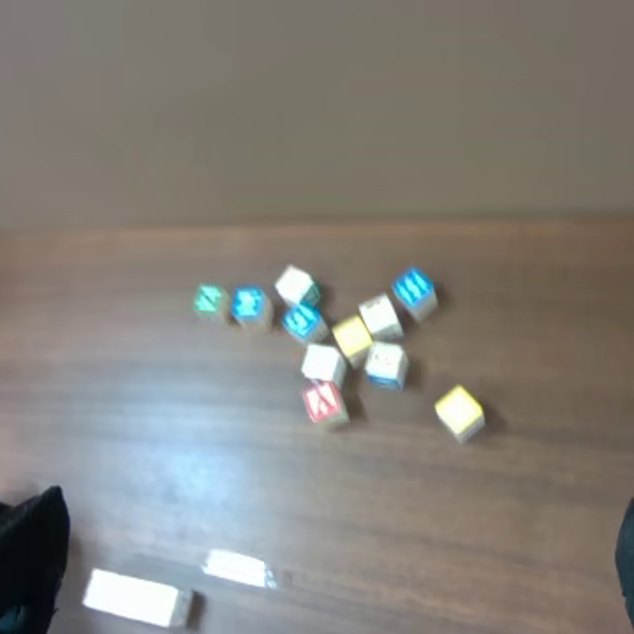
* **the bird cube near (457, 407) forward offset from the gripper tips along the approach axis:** 34.6 cm.
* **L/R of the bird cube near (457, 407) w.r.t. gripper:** Right.
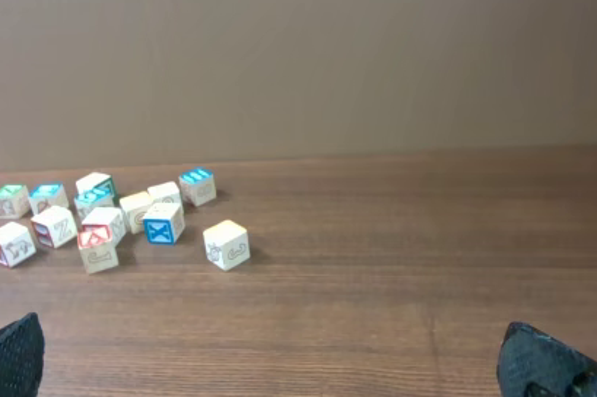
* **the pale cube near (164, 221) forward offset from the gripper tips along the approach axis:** 32.4 cm.
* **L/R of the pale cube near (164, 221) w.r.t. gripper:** Left.
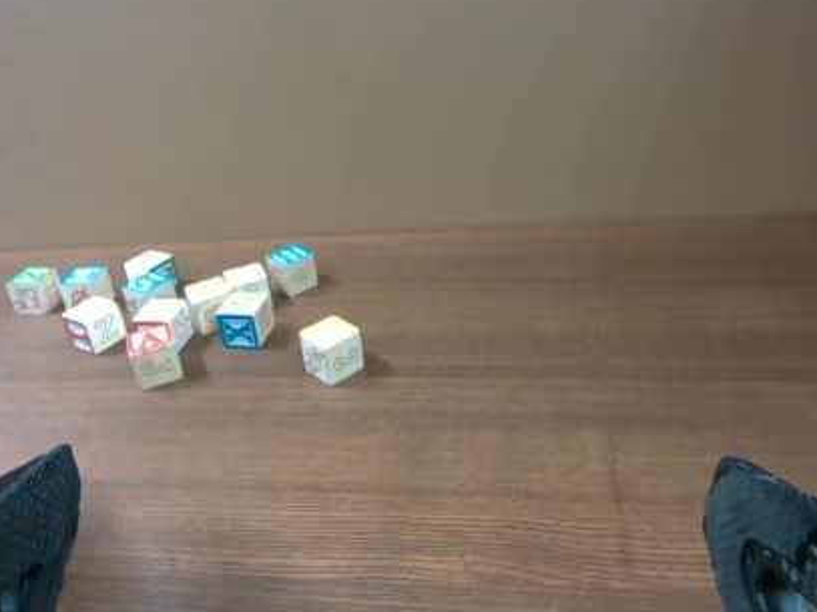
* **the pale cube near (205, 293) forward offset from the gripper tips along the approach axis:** 35.5 cm.
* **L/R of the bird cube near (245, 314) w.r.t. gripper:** Left.
